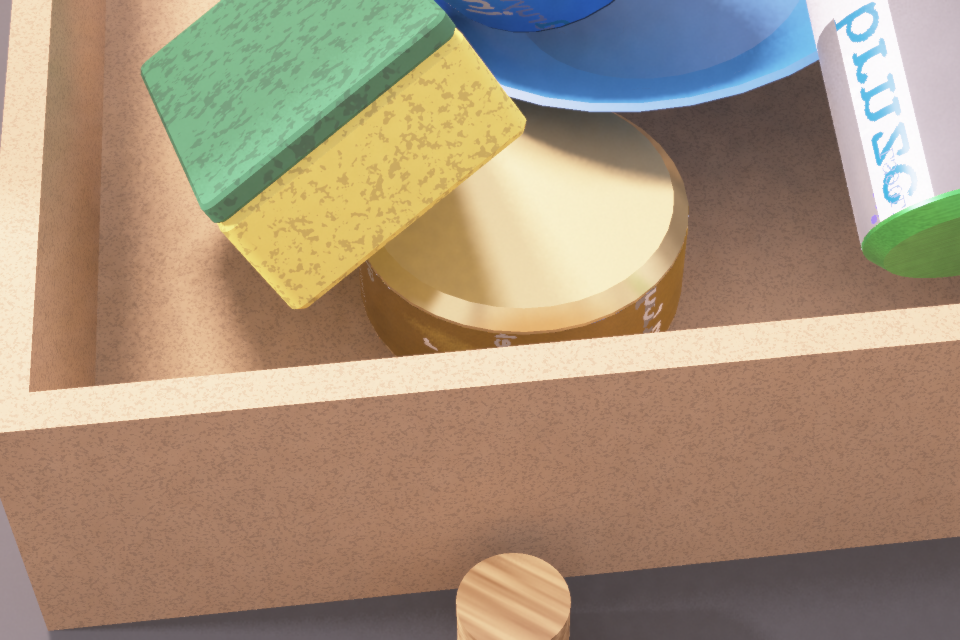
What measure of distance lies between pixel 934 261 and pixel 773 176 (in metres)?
0.092

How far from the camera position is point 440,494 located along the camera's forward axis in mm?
406

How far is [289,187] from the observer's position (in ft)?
1.335

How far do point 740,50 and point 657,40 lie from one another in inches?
0.93

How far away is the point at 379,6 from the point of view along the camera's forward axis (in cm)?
42.5

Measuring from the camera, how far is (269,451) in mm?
387

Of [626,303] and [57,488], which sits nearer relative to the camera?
[57,488]

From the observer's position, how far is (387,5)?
16.64 inches

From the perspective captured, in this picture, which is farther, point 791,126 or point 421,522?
point 791,126

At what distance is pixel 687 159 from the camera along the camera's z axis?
1.720 feet

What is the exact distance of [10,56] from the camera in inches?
17.63

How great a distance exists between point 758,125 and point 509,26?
8.2cm

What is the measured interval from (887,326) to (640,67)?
0.471ft

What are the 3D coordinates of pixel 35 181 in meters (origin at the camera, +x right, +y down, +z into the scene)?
(-0.101, -0.031, 0.420)

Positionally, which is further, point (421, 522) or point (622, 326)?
point (622, 326)

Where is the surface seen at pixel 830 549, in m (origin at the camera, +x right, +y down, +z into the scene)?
(0.084, 0.055, 0.441)

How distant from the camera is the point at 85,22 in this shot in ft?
1.708
